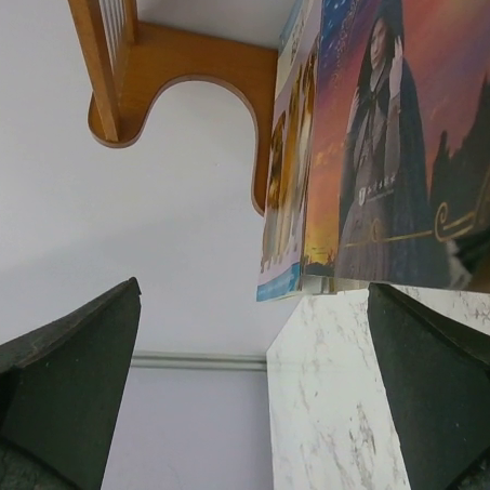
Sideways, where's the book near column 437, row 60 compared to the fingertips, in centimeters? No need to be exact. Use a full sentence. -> The TCP must translate sideways to align with the book near column 437, row 60, by 5 cm to the right.
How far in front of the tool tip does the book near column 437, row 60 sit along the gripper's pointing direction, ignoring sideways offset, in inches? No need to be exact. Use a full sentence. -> The axial distance from the jaws to the book near column 437, row 60 is 1 in.
